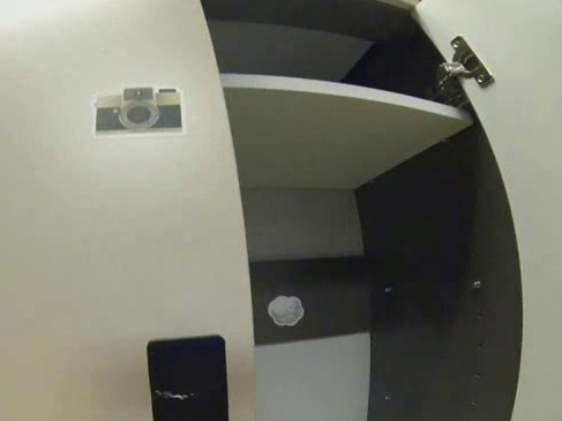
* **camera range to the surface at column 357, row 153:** 41.7 cm
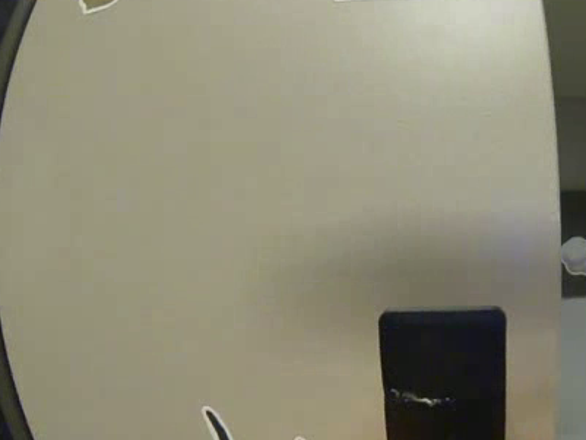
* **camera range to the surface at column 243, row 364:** 15.5 cm
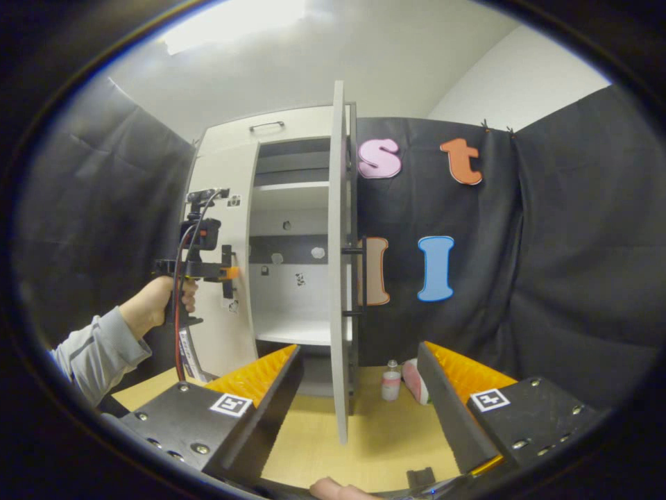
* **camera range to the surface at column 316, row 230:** 85.9 cm
